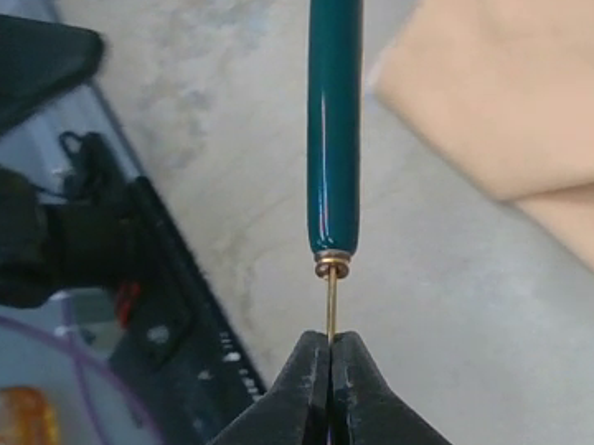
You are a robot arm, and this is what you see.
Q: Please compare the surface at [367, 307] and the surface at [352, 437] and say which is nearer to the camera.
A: the surface at [352, 437]
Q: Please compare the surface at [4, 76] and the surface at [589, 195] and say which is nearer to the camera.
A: the surface at [4, 76]
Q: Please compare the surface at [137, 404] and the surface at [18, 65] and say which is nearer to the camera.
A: the surface at [18, 65]
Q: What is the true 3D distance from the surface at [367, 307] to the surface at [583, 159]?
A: 157 mm
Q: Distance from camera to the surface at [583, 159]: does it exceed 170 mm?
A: yes
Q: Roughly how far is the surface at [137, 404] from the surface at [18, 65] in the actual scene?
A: 368 mm
